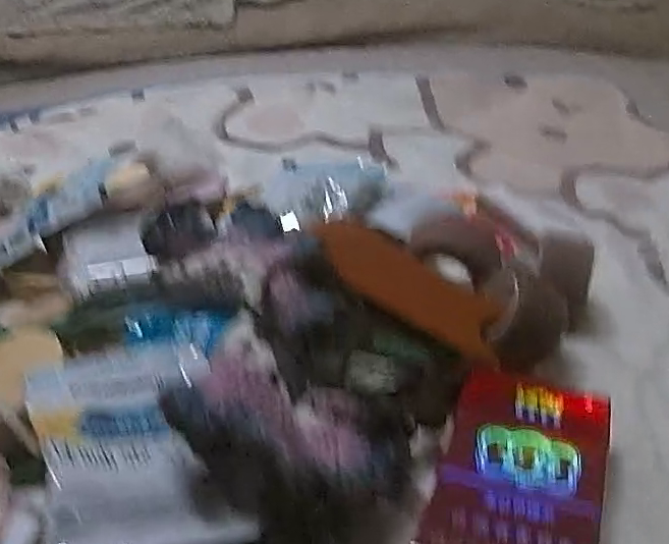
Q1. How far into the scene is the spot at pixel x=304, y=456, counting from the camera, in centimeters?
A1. roughly 17.7 centimeters

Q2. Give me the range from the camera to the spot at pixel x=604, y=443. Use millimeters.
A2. roughly 197 millimeters

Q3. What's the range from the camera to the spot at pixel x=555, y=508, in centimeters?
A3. roughly 17.4 centimeters

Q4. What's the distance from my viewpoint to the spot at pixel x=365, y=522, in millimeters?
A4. roughly 193 millimeters

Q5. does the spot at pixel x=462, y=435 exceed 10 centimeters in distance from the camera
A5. yes

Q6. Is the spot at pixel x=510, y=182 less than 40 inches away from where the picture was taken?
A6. yes

